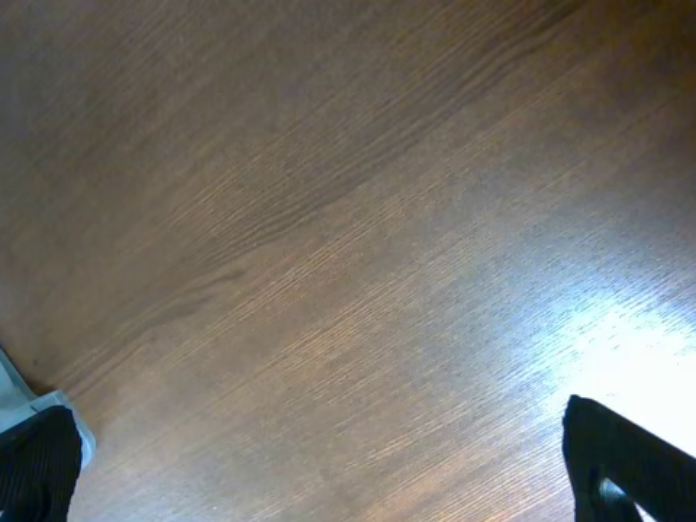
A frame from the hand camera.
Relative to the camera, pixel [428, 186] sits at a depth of 0.357 m.
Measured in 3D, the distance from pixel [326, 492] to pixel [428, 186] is 0.264 m.
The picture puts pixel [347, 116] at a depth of 0.353 m.
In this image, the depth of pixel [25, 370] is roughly 0.392 m.
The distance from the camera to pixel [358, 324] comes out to 0.374 m.
